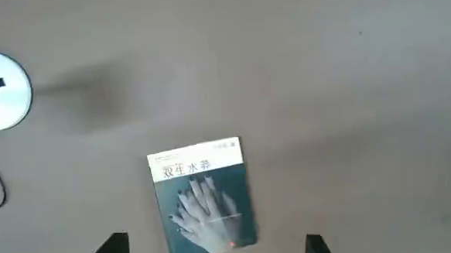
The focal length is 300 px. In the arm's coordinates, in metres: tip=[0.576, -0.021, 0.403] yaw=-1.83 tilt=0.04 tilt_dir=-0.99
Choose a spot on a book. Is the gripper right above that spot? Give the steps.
Book: at (199, 179)
Where the gripper would land: (229, 147)
Gap right in the image ≈ -0.052 m
Gap up in the image ≈ -0.057 m
Image right, in the arm's axes = (cos(yaw), sin(yaw)) = (cos(-1.83), sin(-1.83)) = (-0.256, -0.967)
Image up, in the arm's axes = (-sin(yaw), cos(yaw)) = (0.967, -0.256)
Move = gap right · image right + gap up · image up = -0.052 · (-0.256, -0.967) + (-0.057) · (0.967, -0.256) = (-0.042, 0.065) m
Target = tip + move = (0.576, -0.021) + (-0.042, 0.065) = (0.534, 0.044) m
Distance to move = √((-0.042)² + 0.065²) = 0.077 m
Lined up (within 0.02 m)? 0.077 ≥ 0.02, so no
